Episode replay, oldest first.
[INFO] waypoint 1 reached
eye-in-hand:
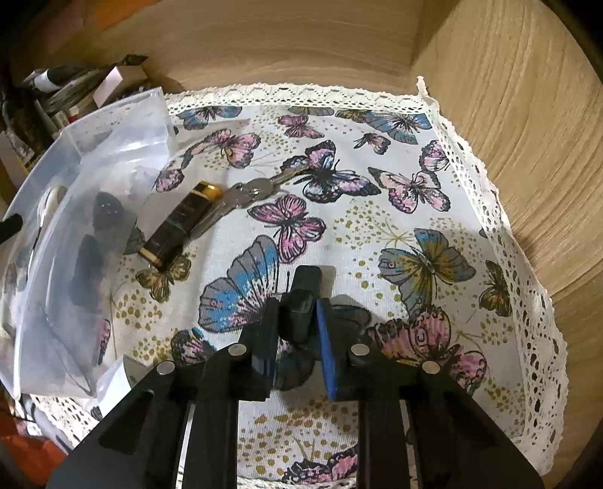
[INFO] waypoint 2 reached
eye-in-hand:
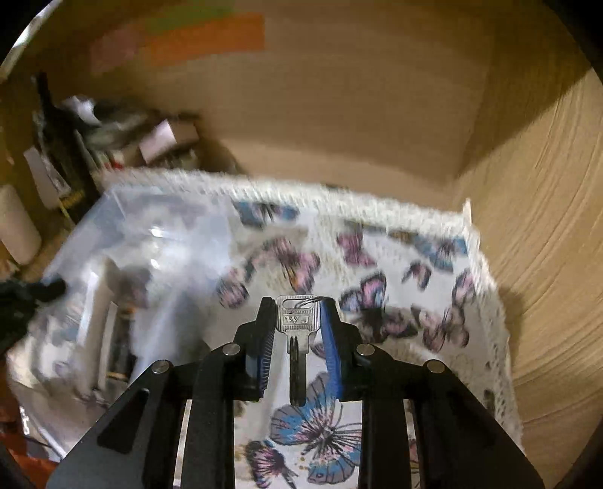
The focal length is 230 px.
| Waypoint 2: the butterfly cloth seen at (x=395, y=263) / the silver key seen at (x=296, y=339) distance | 6.8 inches |
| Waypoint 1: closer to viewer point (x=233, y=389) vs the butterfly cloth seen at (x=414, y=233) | point (x=233, y=389) |
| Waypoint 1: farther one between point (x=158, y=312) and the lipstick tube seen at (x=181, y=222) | the lipstick tube seen at (x=181, y=222) |
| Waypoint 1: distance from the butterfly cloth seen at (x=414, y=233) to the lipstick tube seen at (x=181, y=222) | 6.2 inches |
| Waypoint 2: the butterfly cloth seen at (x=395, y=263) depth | 9.3 inches |
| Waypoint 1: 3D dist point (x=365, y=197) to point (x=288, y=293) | 3.7 inches |
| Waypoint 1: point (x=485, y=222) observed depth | 5.5 inches |
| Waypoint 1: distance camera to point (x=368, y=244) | 5.5 inches |
